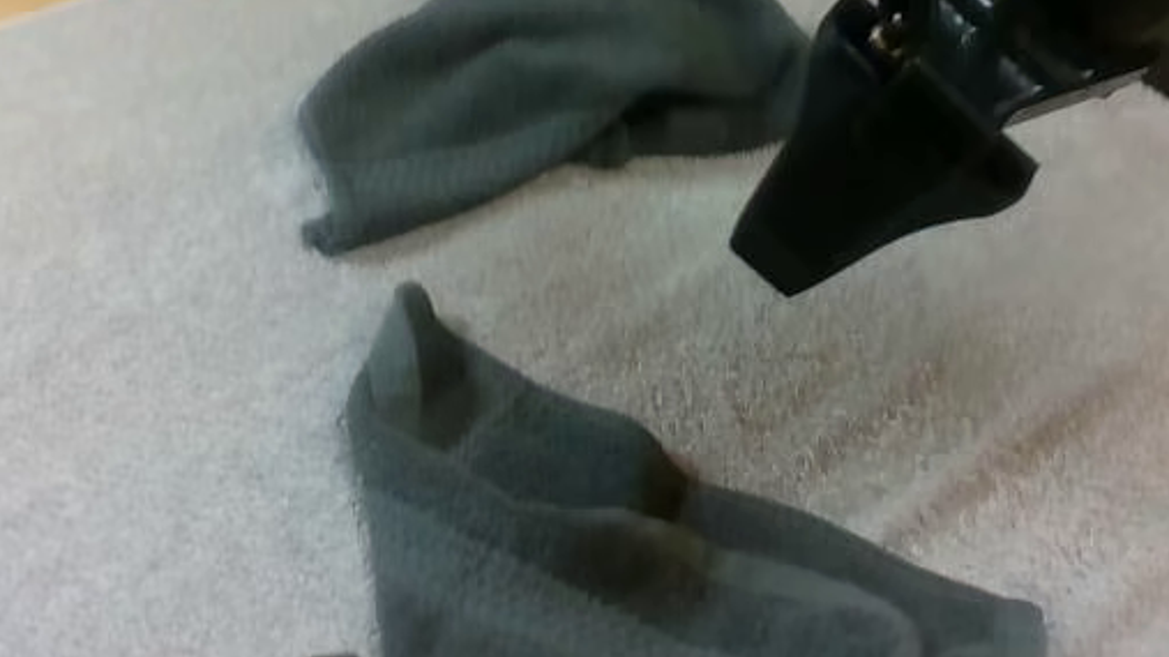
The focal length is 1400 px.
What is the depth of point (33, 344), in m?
0.44
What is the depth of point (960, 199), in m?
0.31
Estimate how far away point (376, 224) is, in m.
0.51
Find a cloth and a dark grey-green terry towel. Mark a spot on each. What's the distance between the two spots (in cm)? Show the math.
Cloth: pixel (1105, 402), depth ≈ 51.4 cm
Dark grey-green terry towel: pixel (598, 49), depth ≈ 57.0 cm
Gap across the image ≈ 23.6 cm
Depth gap = 57.0 - 51.4 = 5.6 cm
Distance = sqrt(gap across the image^2 + depth gap^2) = sqrt(23.6^2 + 5.6^2) = 24.3 cm
